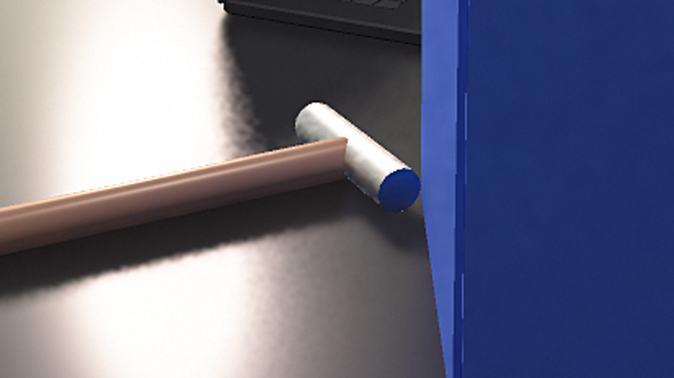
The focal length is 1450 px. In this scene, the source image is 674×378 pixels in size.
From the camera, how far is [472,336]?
0.605m

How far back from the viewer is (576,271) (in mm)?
592

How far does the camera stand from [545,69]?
0.554 m

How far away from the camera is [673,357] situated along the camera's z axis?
2.000ft

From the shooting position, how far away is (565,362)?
61.0 centimetres

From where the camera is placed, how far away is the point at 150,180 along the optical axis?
2.599 ft
